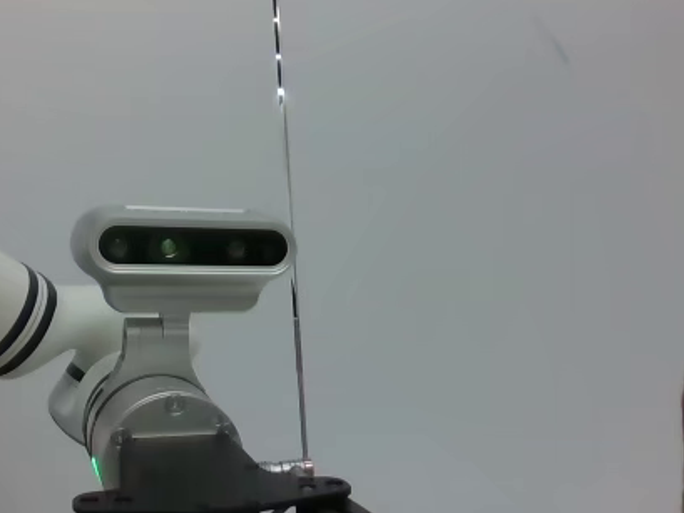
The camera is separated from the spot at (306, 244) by 86 cm.
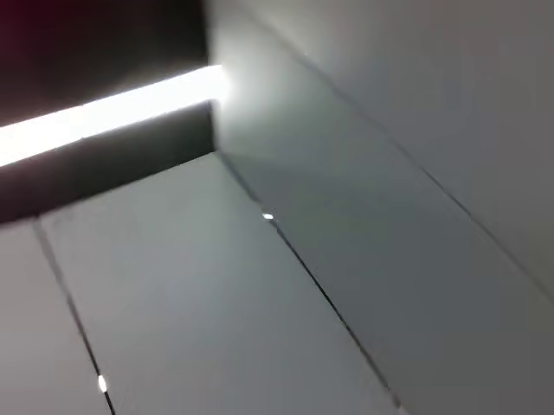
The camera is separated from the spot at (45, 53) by 155 cm.
